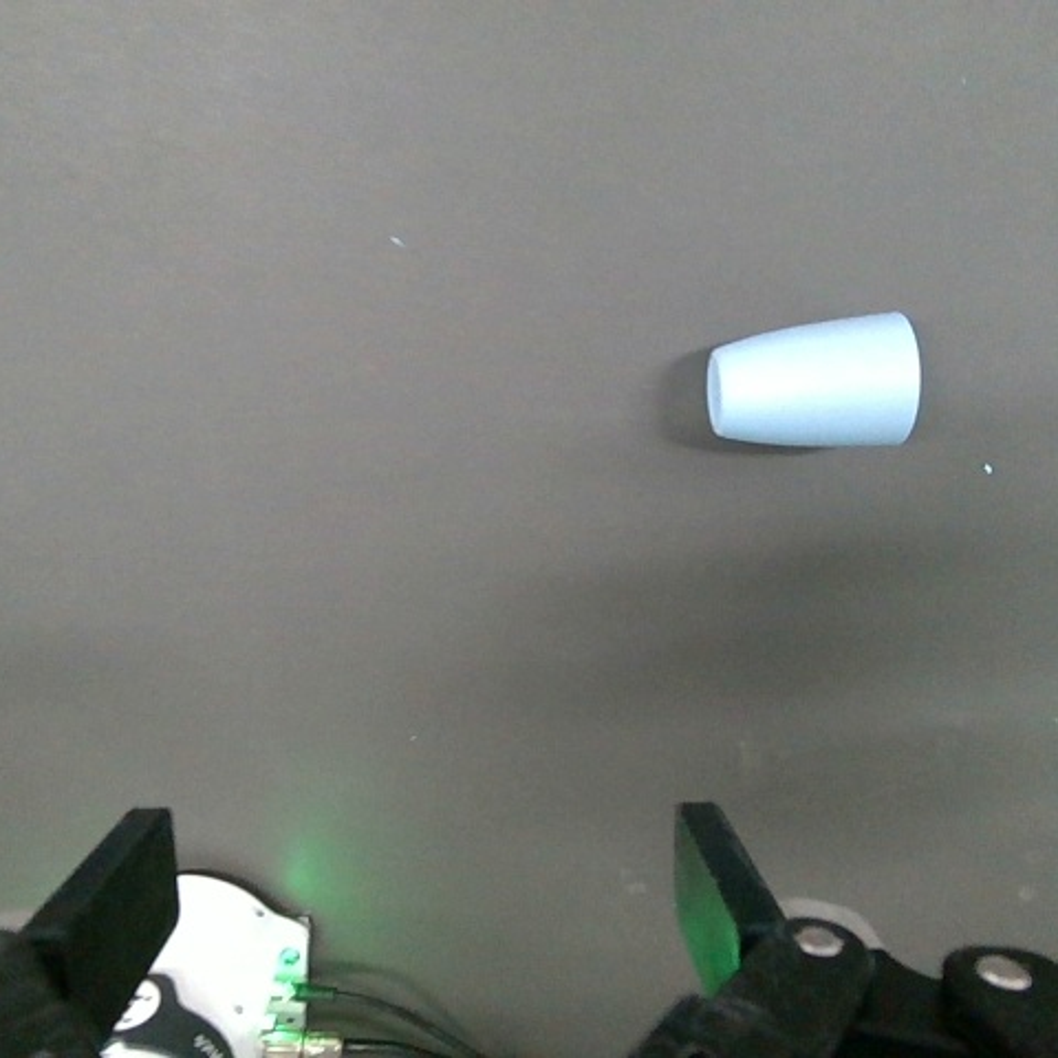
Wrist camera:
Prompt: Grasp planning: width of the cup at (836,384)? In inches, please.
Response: 2.8 in or so.

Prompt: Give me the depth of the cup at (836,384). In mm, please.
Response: 479 mm, roughly.

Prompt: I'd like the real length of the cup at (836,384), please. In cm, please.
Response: Probably 11.5 cm.

